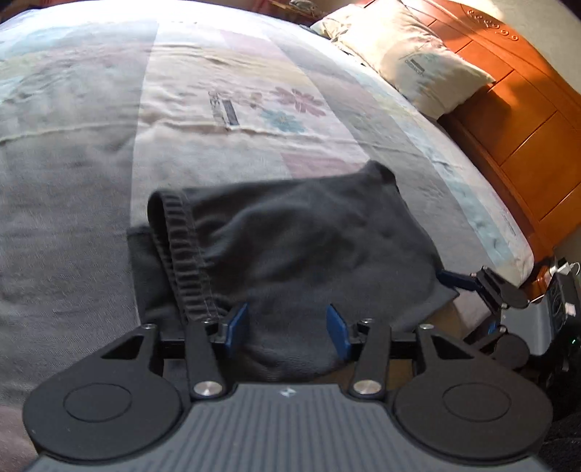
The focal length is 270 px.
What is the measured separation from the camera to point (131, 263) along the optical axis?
158 mm

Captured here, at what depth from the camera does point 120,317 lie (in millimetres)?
148

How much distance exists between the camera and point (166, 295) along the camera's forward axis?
0.515 feet

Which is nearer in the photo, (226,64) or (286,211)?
(286,211)

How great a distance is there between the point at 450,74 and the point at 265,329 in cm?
106.9

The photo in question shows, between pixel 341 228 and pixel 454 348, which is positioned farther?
pixel 341 228

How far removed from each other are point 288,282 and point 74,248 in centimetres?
16.1

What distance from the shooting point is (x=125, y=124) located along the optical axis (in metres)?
0.232

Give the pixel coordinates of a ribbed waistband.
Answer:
[181,254]

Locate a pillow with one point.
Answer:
[410, 54]

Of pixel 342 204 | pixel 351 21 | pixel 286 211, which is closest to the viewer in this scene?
pixel 286 211

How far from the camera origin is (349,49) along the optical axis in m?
1.025

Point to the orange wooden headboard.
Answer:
(515, 120)

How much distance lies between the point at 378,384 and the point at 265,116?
37.3cm

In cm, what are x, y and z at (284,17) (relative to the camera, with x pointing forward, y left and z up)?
(142.1, 2.3, 162.6)

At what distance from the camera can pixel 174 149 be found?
9.51 inches

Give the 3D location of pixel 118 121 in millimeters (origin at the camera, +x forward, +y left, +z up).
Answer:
(230, 184, 135)

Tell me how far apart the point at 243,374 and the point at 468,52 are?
4.595 feet

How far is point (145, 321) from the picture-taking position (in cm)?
14.8

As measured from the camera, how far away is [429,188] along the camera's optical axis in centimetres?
45.6
